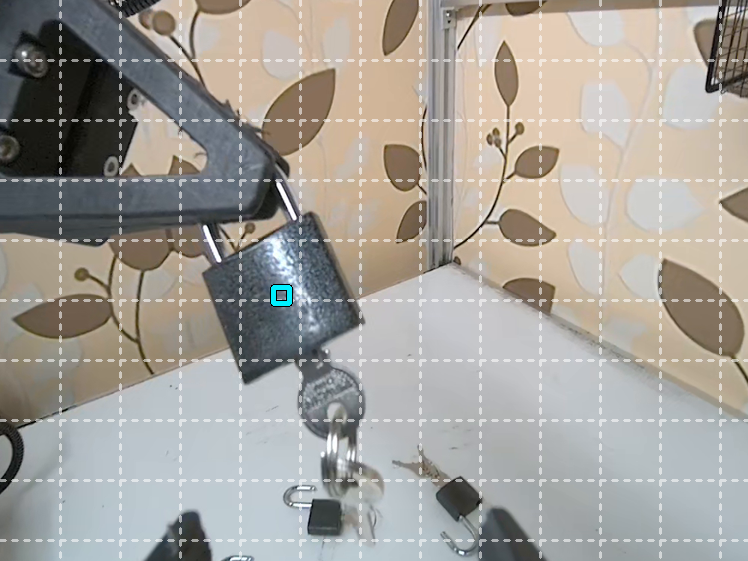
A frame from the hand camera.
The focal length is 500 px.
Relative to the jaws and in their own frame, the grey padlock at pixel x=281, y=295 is 1.3 cm left, 2.5 cm up and 4.1 cm forward.
